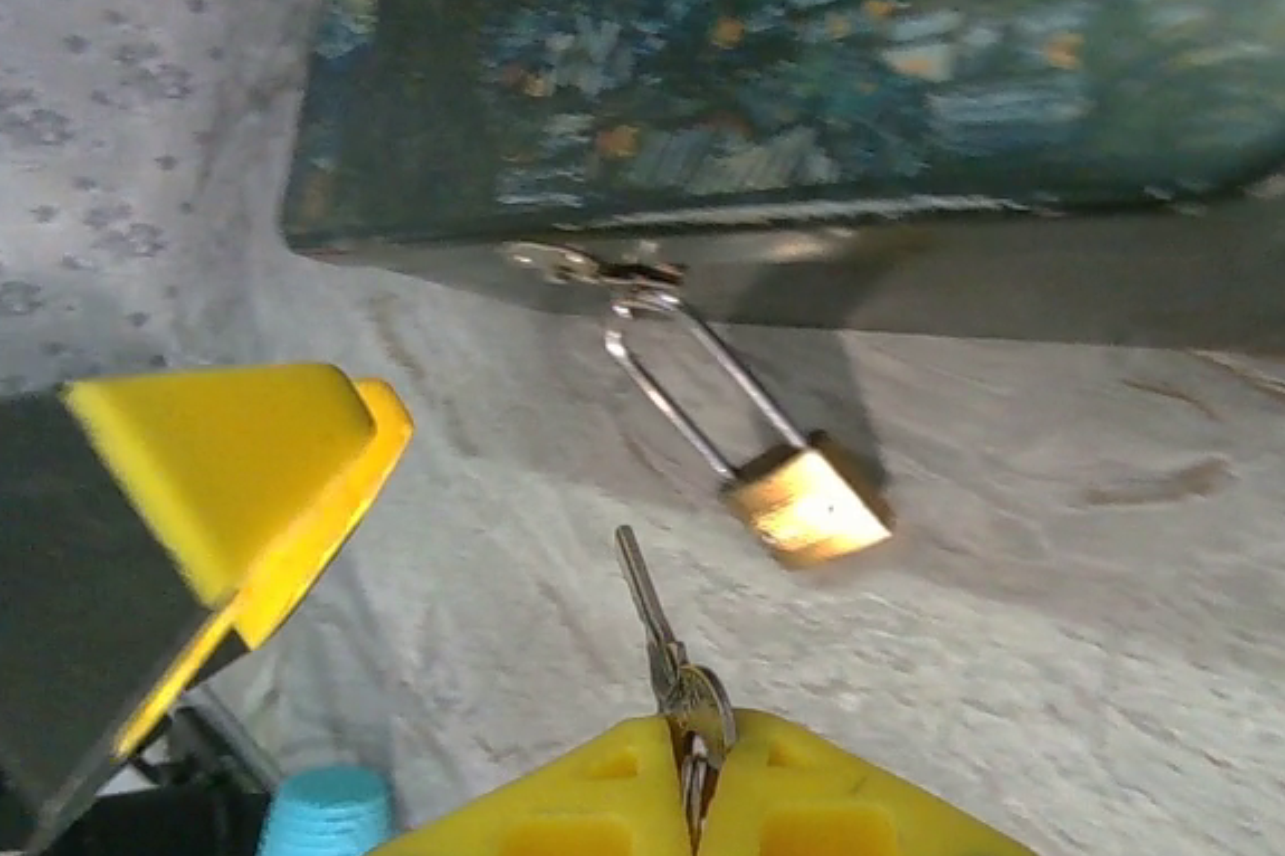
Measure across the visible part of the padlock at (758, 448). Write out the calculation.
Physical size: about 7.3 cm
Edge pixels: (615, 298), (855, 550)
Apparent size = sqrt((855 - 615)^2 + (550 - 298)^2) = 348 px
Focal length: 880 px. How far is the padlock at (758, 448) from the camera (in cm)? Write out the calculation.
Depth = focal length * physical size / apparent size = 880 * 7.3 / 348 = 18.5 cm
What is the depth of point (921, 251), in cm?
11.2
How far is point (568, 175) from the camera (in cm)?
14.4
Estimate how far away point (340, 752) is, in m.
0.36
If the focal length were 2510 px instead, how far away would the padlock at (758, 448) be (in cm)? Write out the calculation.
Depth = focal length * physical size / apparent size = 2510 * 7.3 / 348 = 52.7 cm
